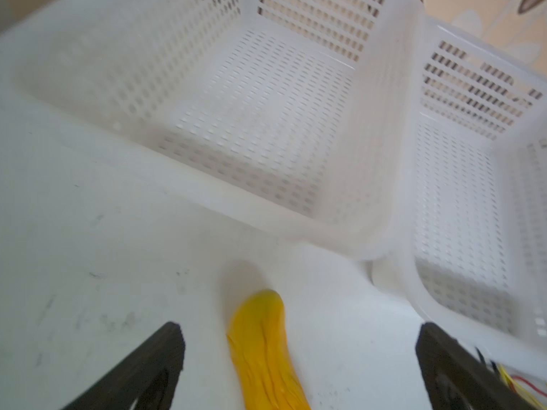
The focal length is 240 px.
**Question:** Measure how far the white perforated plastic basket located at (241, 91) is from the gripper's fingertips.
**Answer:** Approximately 0.280 meters.

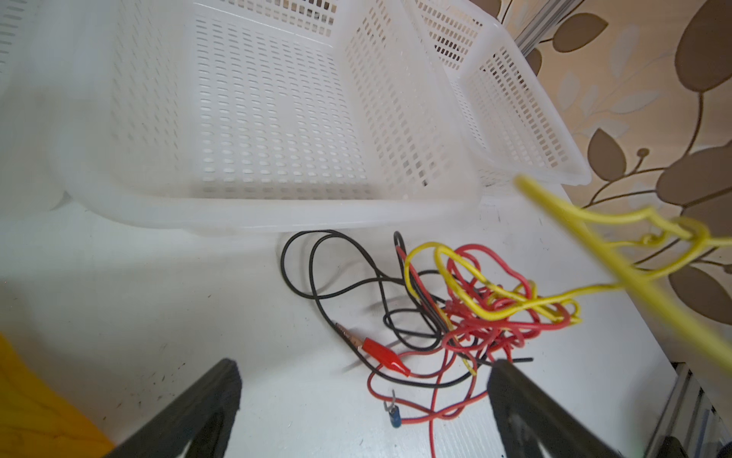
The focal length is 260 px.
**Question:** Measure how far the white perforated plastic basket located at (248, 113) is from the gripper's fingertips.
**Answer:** Approximately 0.268 meters.

